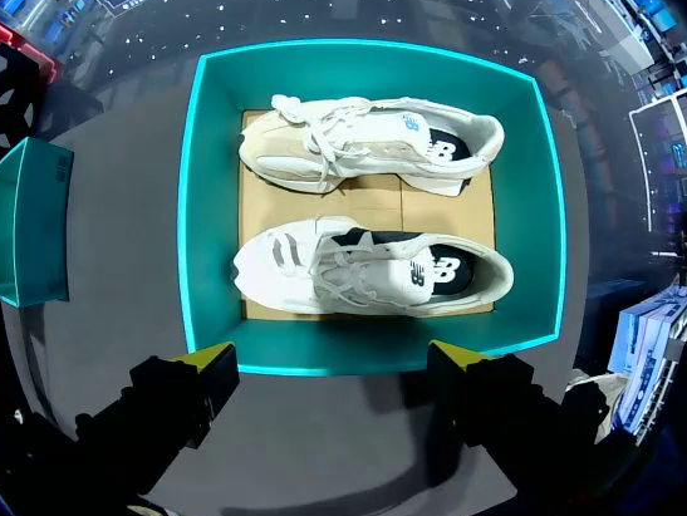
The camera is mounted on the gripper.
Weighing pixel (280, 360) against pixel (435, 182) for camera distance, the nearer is pixel (280, 360).
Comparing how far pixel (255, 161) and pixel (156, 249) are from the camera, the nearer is pixel (255, 161).
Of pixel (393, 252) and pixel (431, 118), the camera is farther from pixel (431, 118).
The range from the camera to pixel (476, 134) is 24 cm.
